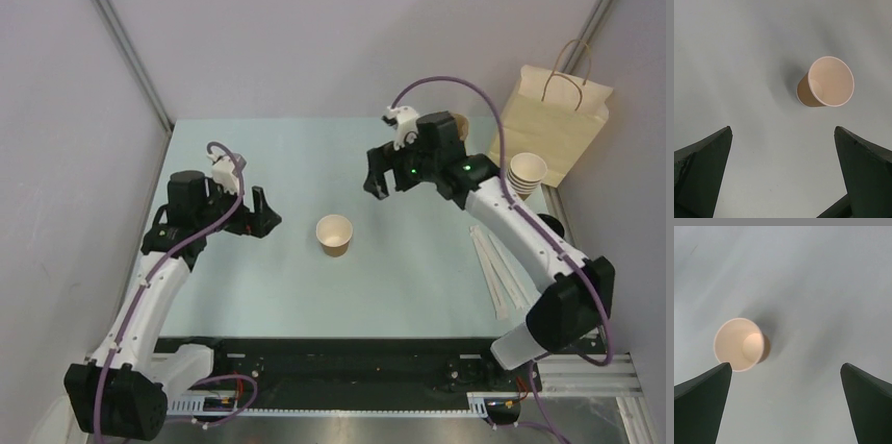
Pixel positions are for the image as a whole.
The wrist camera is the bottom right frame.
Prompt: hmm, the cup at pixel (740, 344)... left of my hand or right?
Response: Left.

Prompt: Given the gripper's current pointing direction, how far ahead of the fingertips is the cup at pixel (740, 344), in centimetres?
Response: 16.0 centimetres.

